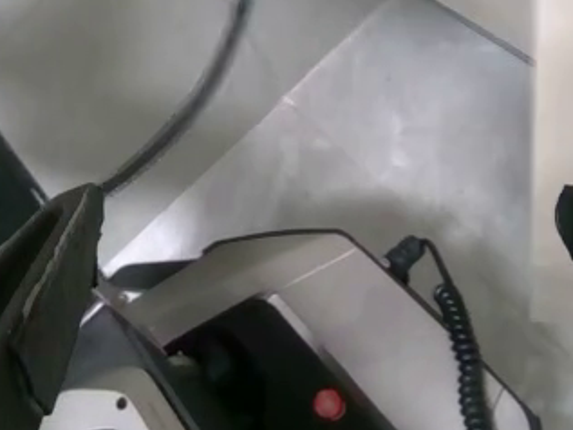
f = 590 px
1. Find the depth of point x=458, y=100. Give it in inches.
It's about 33.4 in away.
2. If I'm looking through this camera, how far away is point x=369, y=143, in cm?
Approximately 87.9 cm.
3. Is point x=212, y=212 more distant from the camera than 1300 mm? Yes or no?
no
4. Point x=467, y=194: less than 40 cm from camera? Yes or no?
no
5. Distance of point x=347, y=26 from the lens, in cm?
Roughly 94.5 cm.
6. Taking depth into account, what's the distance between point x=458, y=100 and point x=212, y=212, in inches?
~16.2 in
